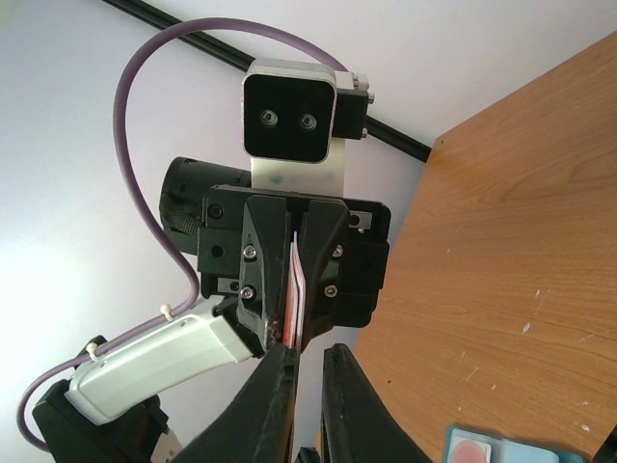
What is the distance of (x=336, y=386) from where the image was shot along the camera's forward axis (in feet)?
0.225

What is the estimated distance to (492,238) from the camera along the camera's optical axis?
19.87 inches

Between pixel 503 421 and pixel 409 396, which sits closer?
pixel 503 421

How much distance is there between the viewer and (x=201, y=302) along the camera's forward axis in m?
0.330

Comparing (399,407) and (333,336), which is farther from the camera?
(333,336)

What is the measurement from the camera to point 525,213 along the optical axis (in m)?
0.463

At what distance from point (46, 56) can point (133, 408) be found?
761 millimetres

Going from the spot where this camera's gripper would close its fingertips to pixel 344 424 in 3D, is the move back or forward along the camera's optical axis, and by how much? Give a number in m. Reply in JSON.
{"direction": "back", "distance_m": 0.039}

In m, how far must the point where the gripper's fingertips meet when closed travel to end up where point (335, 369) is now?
0.022

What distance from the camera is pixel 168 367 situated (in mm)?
330

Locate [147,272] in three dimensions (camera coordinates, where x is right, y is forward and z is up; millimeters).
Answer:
(-332, 780, -89)

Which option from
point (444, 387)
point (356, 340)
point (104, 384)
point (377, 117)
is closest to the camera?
point (104, 384)

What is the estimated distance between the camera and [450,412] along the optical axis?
0.434 meters

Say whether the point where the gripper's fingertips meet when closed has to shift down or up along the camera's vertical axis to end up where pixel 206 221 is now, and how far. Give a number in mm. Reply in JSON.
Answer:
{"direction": "up", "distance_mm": 37}

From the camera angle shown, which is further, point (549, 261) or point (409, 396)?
point (409, 396)

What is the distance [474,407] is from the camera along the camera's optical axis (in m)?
0.404

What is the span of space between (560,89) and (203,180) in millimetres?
500

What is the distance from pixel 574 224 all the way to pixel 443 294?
0.211m

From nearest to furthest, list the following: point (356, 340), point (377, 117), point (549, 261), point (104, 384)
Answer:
point (104, 384)
point (549, 261)
point (356, 340)
point (377, 117)

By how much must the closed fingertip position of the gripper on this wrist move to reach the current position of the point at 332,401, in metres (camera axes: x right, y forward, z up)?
(0.003, -0.030, 0.003)

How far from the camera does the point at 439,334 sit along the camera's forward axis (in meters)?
0.524

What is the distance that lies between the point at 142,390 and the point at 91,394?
48 mm

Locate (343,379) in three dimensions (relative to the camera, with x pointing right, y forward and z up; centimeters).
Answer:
(0.7, 7.1, -2.8)

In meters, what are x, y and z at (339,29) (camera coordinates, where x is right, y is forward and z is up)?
(0.055, 0.647, 0.345)

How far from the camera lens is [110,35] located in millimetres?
807

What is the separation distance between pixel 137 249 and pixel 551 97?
0.772 m

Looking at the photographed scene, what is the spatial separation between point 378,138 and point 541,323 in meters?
0.629
